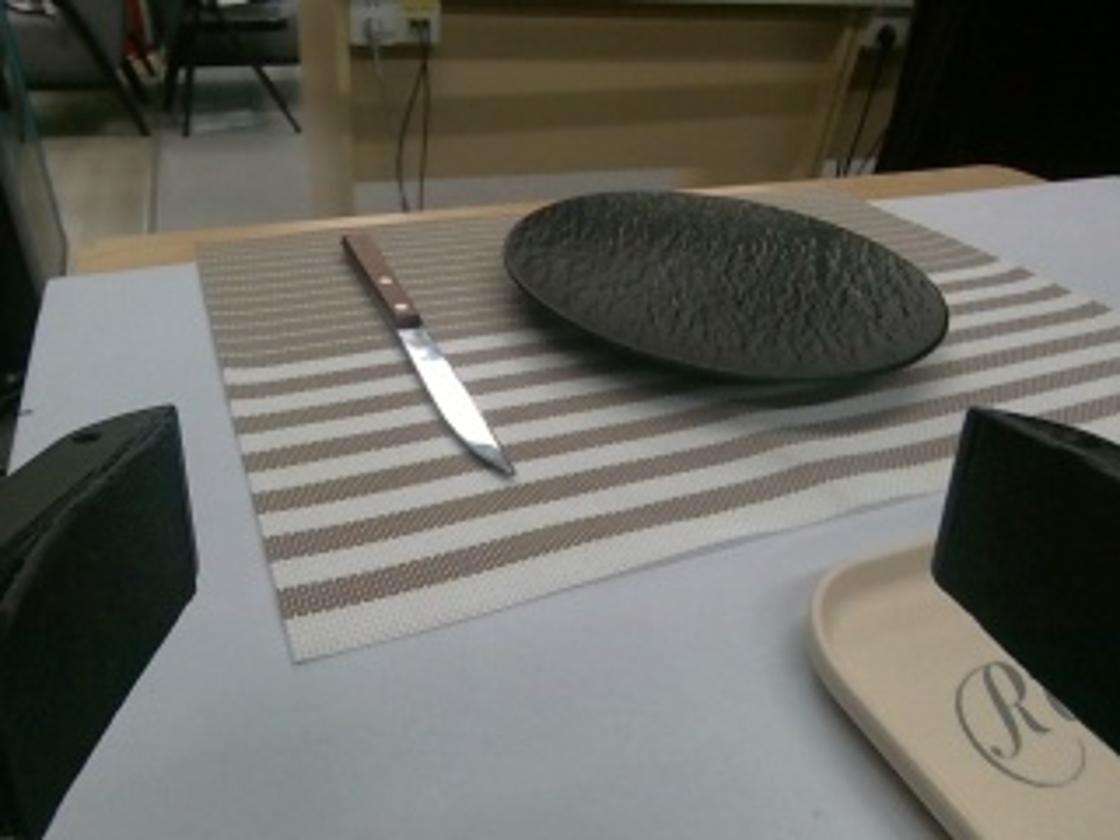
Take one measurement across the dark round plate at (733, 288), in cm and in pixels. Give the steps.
Physical size ~ 20.2 cm
Opposite edges: (512, 232), (939, 339)
Size in the image = sqrt((939 - 512)**2 + (339 - 232)**2) = 440 px
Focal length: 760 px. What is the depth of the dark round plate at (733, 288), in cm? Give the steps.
Depth = focal length * physical size / size in the image = 760 * 20.2 / 440 = 34.9 cm
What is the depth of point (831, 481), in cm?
27.3
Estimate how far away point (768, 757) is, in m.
0.184
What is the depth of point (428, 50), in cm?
146.0
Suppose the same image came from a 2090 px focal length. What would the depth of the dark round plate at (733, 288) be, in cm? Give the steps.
Depth = focal length * physical size / size in the image = 2090 * 20.2 / 440 = 96.0 cm
